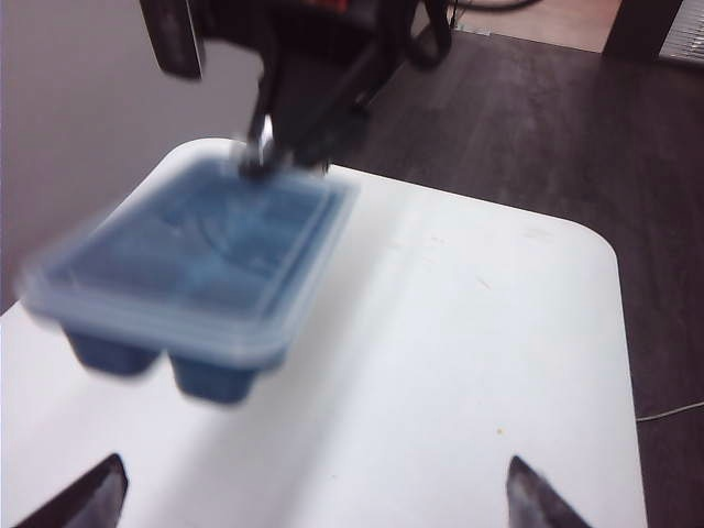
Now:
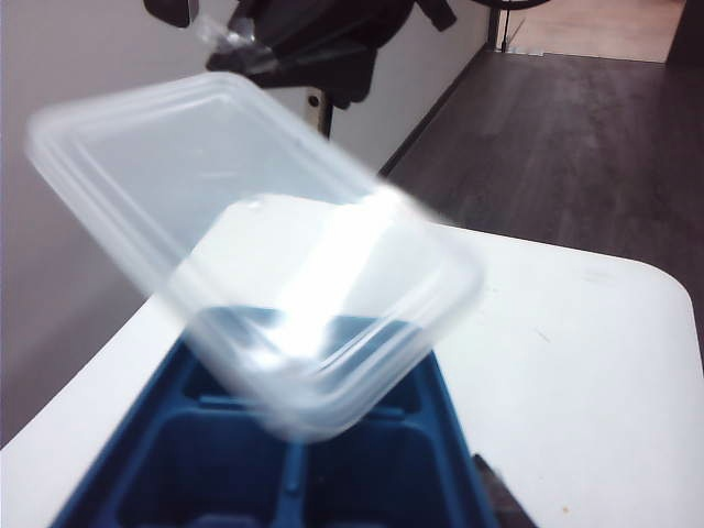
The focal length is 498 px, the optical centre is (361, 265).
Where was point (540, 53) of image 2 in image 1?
[487, 33]
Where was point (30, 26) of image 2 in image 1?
out of view
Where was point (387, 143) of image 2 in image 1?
hidden
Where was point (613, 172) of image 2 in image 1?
[548, 153]
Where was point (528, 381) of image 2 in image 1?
[469, 321]
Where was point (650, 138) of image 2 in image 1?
[584, 123]
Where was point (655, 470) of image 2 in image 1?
[578, 399]
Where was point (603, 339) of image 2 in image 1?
[537, 287]
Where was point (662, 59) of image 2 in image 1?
[599, 50]
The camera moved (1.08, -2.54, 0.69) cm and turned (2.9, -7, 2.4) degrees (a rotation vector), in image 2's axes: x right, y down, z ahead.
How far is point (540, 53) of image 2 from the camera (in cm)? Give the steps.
Same point in image 1: (487, 33)
Lens distortion: small
With the camera's turn undone = (487, 33) rotated by (-2.9, 7, -2.4) degrees = (541, 49)
Shift in y = 49 - 53 = -4 px, too small to triangulate
Depth ≈ 276.2 cm
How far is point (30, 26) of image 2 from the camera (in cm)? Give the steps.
Same point in image 1: out of view, so can't triangulate
Depth ≈ 59.4 cm
